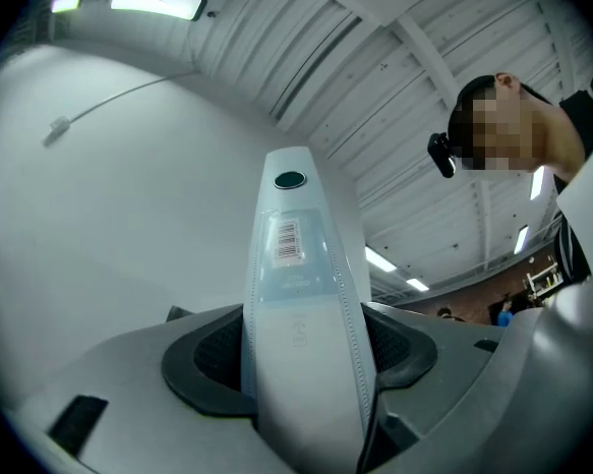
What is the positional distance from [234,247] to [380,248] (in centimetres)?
270.8

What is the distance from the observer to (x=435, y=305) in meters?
3.330

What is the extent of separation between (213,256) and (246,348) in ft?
1.597

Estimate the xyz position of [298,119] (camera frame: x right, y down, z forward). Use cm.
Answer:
(1.4, -106.8, 118.1)

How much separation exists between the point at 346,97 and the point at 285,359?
158.6 centimetres

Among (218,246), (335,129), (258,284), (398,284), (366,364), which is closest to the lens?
(366,364)

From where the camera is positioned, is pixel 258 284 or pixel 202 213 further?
pixel 202 213

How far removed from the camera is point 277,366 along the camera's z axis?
0.228 ft

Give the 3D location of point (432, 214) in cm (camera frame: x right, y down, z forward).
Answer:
(194.3, -30.8, 174.1)

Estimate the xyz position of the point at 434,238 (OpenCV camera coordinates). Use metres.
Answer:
(2.401, 0.052, 2.129)

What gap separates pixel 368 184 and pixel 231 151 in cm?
151.1

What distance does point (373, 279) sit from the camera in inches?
138.70

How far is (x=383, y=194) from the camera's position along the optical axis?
169.9cm

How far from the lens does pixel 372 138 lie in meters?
1.221

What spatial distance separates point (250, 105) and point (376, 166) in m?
1.381

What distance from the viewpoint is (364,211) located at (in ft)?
6.466

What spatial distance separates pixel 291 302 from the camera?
0.090m

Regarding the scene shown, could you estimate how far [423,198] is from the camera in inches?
62.92

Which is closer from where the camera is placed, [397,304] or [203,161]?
[203,161]

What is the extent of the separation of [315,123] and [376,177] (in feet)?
2.929

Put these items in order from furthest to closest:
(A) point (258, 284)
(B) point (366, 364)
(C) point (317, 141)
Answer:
(C) point (317, 141), (A) point (258, 284), (B) point (366, 364)

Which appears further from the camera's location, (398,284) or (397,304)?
(397,304)

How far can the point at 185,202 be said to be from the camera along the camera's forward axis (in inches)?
19.57
